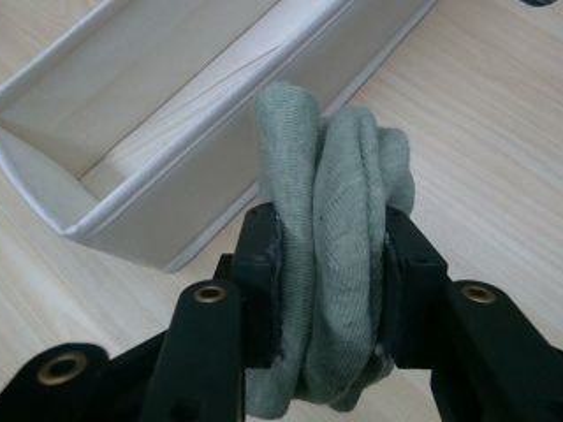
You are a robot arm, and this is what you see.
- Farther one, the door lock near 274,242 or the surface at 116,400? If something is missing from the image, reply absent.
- absent
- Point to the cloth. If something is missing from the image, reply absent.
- 329,254
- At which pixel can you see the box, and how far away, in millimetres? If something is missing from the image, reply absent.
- 155,123, 299 mm
